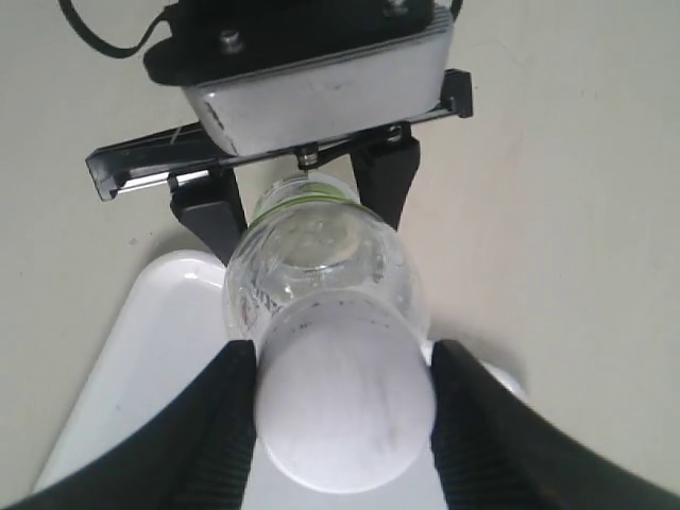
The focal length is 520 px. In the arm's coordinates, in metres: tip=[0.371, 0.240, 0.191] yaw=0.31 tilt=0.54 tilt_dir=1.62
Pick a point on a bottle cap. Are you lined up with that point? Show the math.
Bottle cap: at (346, 389)
Spot straight below the gripper: (281, 342)
Error right in the image ≈ -0.005 m, ignoring height (the point only appears right of the landing spot because of the viewpoint)
Error up in the image ≈ 0.002 m
Image right, in the arm's axes = (cos(yaw), sin(yaw)) = (cos(0.31), sin(0.31)) = (0.952, 0.305)
Image up, in the arm's axes = (-sin(yaw), cos(yaw)) = (-0.305, 0.952)
Move = error right × image right + error up × image up = -0.005 × (0.952, 0.305) + 0.002 × (-0.305, 0.952) = (-0.005, 0.000) m
Goal = tip + move = (0.371, 0.240) + (-0.005, 0.000) = (0.366, 0.240) m
Length of the move = √((-0.005)² + 0.000²) = 0.005 m
Lined up (within 0.02 m)? 0.005 < 0.02, so yes
